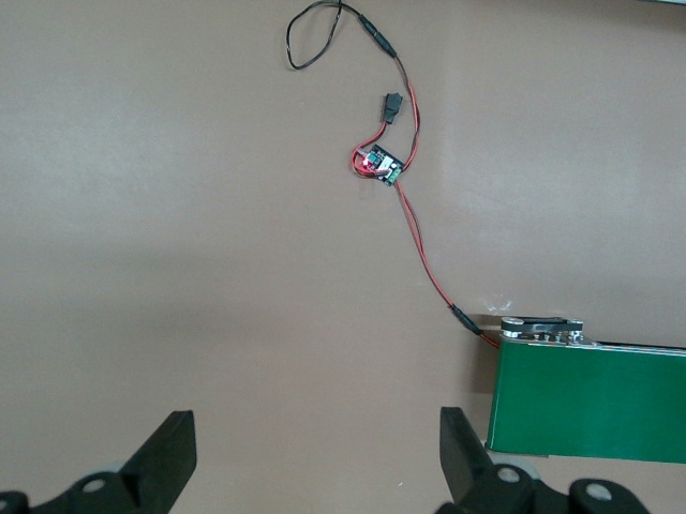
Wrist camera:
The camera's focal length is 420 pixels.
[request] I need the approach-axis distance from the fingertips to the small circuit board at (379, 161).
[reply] The small circuit board at (379, 161) is 40 cm ahead.
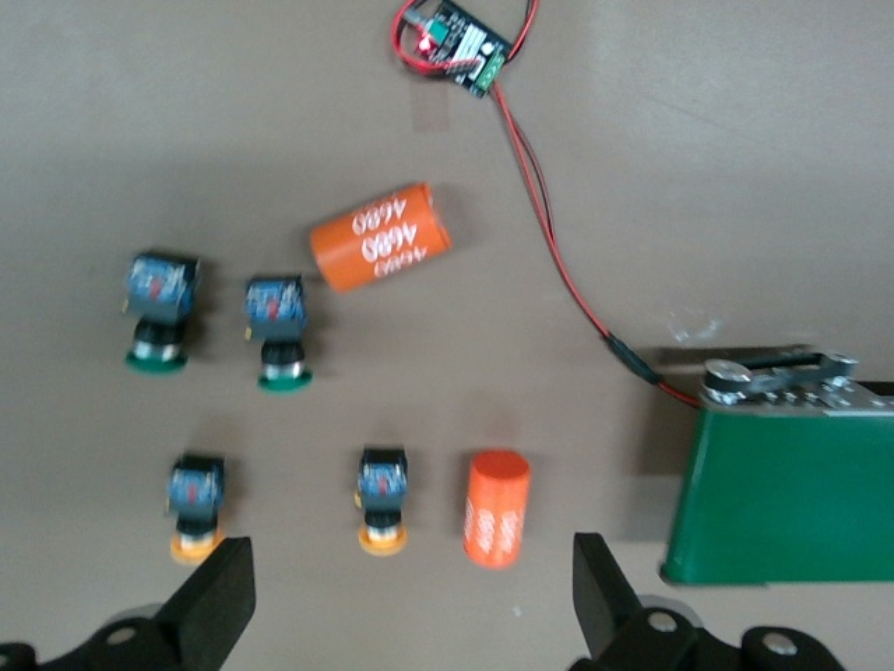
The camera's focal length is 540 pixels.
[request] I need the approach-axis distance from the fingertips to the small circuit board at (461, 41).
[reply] The small circuit board at (461, 41) is 17 cm ahead.
